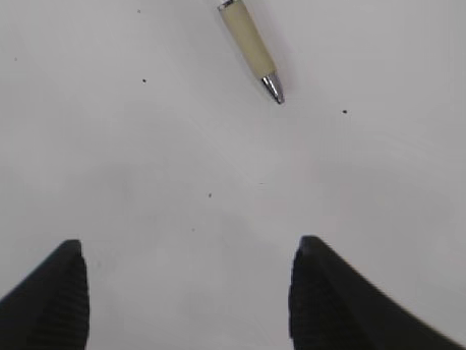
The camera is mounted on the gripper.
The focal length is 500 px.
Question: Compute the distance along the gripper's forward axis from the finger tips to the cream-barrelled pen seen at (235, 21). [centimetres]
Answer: around 13.4cm

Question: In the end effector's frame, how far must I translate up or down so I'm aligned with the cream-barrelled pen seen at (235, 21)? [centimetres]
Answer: 3.1cm up

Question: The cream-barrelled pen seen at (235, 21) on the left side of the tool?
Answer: nope

